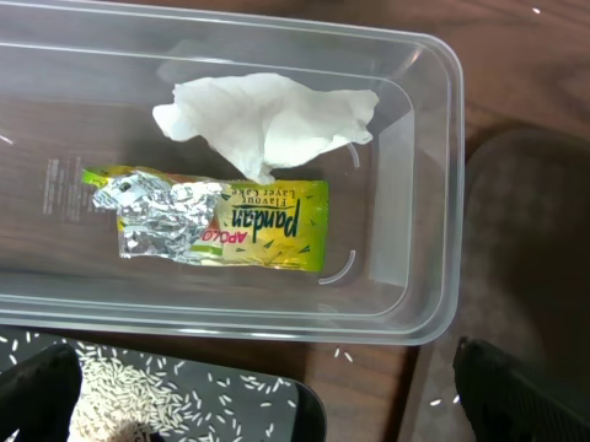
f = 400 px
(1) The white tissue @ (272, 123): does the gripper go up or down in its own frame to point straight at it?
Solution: up
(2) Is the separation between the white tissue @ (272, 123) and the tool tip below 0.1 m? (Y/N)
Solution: N.
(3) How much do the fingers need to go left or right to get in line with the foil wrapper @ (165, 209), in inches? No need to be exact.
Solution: left: 2
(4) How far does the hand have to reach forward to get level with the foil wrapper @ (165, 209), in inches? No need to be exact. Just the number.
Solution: 5
